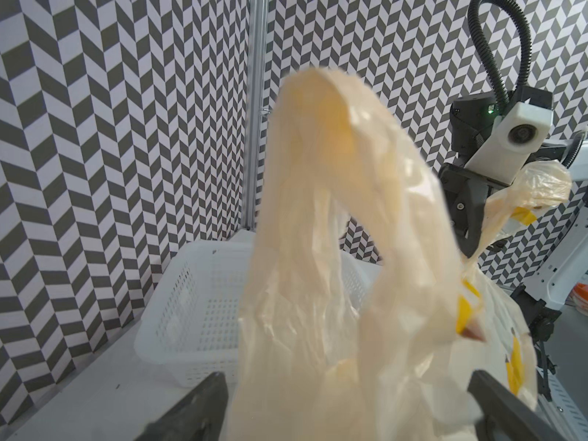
[INFO] the point at <85, 219> distance from viewpoint: 371 millimetres
[INFO] the point at <228, 255> depth (from camera): 549 millimetres
[INFO] measured depth of the point at <526, 174>: 167 millimetres
